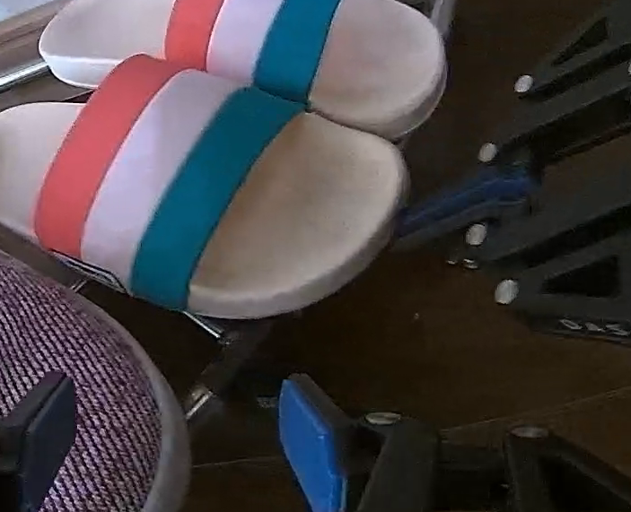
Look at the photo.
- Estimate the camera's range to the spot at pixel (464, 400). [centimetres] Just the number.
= 26.6
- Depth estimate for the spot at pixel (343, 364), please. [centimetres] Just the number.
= 29.0
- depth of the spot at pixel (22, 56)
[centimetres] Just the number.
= 41.6
